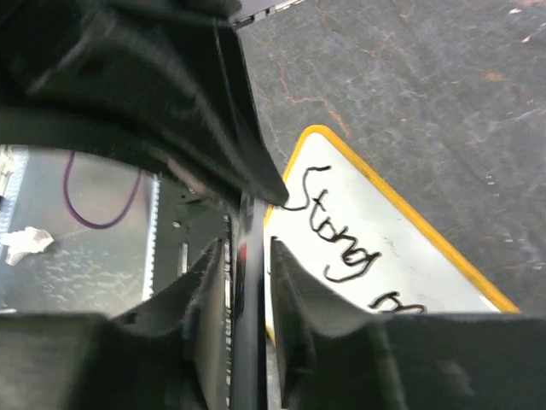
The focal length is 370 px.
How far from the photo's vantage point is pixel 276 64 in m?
0.568

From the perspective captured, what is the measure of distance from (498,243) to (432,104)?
17.6cm

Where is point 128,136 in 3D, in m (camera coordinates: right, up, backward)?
(-0.045, 0.021, -0.112)

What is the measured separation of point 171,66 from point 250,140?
0.222ft

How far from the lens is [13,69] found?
7.7 cm

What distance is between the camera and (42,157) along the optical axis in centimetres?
71.4

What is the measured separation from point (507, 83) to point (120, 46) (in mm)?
456

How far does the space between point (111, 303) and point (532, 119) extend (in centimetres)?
54.7

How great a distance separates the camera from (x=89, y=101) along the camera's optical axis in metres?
0.090

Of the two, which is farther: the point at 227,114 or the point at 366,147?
the point at 366,147

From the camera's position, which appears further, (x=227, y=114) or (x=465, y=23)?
(x=465, y=23)

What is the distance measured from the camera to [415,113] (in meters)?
0.444

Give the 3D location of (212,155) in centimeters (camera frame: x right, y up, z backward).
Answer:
(-2.2, 1.8, -12.9)

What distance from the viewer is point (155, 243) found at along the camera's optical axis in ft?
1.665

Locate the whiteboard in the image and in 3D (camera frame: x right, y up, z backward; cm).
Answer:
[379,248], at (7.1, -2.9, -25.3)

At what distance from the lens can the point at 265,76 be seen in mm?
567

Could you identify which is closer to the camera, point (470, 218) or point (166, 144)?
point (166, 144)

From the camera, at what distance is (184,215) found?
0.506 metres
